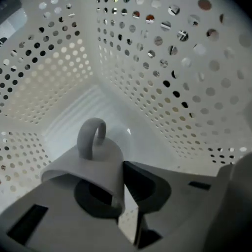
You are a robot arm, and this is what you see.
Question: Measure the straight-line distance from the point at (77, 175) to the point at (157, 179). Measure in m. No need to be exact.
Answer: I get 0.08 meters.

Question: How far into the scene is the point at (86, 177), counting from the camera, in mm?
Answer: 61 millimeters.

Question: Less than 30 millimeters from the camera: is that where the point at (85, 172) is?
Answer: no

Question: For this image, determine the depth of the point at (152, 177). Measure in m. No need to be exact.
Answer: The point at (152, 177) sits about 0.07 meters away.

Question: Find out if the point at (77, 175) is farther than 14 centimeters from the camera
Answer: no

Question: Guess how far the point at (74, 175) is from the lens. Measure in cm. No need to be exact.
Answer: 6 centimeters from the camera.

